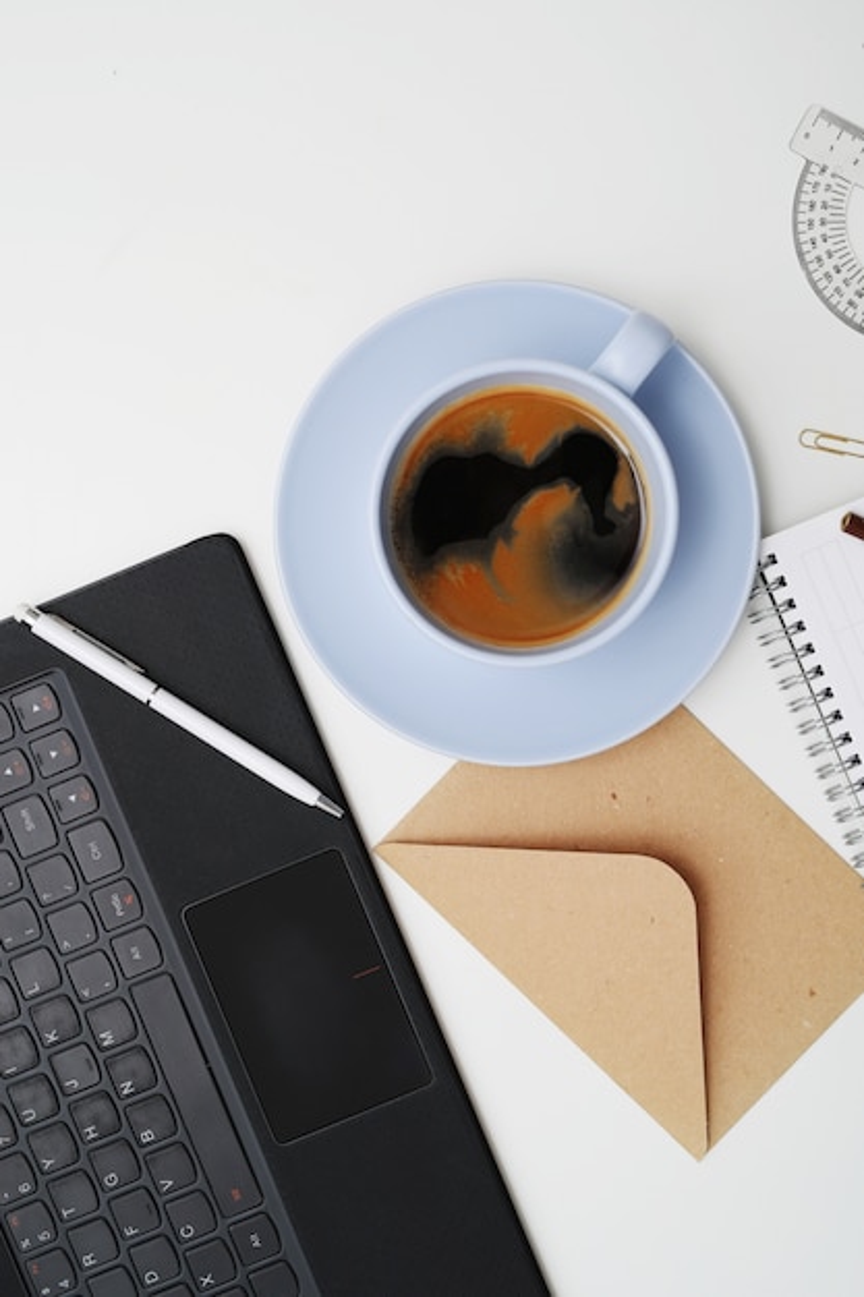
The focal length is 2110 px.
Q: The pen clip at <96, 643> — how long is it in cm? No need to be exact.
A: Measured along its longest side, the pen clip at <96, 643> is about 5 centimetres.
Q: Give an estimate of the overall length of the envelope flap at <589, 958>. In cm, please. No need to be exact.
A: Taking its longest dimension, the envelope flap at <589, 958> measures about 15 centimetres.
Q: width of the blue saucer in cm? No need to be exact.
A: For the blue saucer, the width is 17 centimetres.
